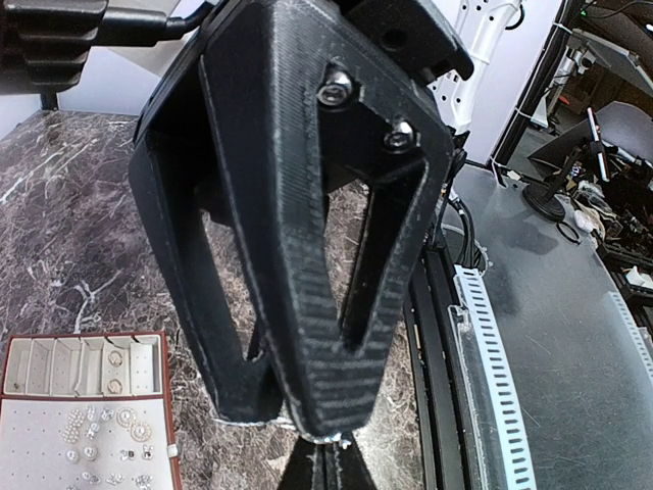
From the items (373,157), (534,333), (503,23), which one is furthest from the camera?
(534,333)

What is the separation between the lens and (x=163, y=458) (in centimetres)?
19.9

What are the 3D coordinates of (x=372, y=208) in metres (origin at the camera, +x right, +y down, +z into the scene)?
(0.014, -0.009, 0.086)

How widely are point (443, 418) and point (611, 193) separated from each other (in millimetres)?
3537

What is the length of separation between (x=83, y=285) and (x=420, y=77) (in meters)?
0.36

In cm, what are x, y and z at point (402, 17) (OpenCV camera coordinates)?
(1.9, -5.2, 6.6)

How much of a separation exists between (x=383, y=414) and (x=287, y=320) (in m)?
0.28

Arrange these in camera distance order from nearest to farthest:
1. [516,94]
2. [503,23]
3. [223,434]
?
1. [223,434]
2. [503,23]
3. [516,94]

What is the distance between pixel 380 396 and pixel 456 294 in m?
0.18

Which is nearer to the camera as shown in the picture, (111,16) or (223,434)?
(111,16)

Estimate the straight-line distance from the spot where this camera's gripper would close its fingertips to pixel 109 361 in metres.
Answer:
0.23

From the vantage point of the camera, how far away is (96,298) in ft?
0.99

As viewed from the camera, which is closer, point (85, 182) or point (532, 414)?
point (532, 414)

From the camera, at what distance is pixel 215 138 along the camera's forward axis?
60 millimetres

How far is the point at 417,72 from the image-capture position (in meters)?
0.08

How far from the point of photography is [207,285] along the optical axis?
0.08 metres

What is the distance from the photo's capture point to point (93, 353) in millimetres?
241

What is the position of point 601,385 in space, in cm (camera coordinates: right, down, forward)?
(38.3, 18.8, 33.8)

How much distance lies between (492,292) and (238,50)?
0.46m

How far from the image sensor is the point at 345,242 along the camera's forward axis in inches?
17.15

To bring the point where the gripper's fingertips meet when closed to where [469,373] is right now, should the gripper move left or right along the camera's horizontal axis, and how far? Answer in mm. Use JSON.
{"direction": "right", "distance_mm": 157}

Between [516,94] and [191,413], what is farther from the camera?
[516,94]

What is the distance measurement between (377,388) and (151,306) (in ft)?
0.99

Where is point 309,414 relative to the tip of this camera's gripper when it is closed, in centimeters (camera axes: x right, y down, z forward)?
(-0.4, -2.6, -3.8)

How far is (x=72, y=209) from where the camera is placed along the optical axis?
0.37 metres

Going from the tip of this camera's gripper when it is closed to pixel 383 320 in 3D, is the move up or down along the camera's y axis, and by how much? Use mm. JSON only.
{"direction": "up", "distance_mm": 39}

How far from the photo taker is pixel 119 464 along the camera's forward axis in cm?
18.6
